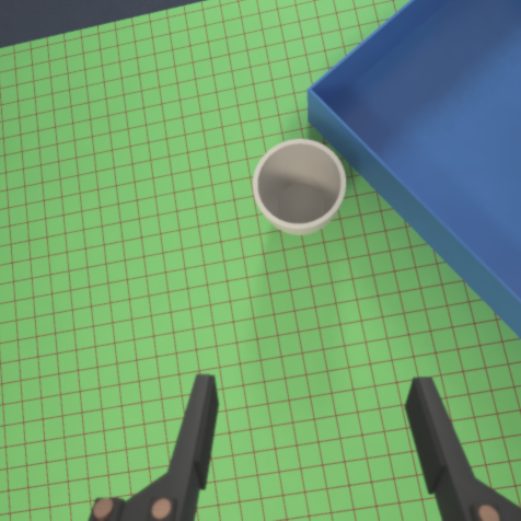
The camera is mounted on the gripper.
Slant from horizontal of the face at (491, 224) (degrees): 0
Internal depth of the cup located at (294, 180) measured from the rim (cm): 6.0
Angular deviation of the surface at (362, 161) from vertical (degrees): 0
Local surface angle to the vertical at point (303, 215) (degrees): 90
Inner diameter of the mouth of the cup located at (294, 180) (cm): 6.1
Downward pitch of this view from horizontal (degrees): 79
